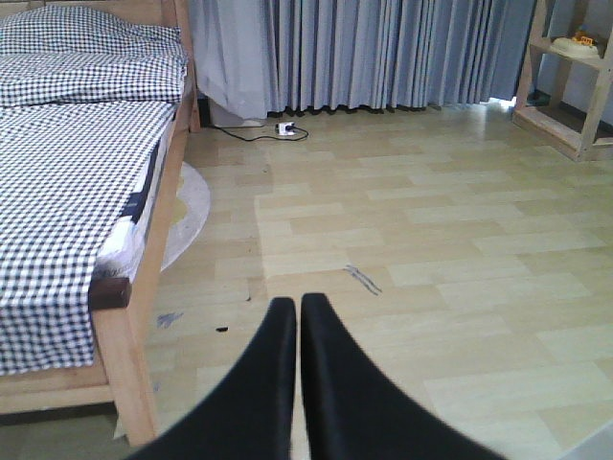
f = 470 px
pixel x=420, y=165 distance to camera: 8.1 feet
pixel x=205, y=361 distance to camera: 4.3 feet
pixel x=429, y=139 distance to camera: 9.1 feet
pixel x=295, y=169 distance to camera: 7.9 feet
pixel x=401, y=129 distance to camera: 9.5 feet
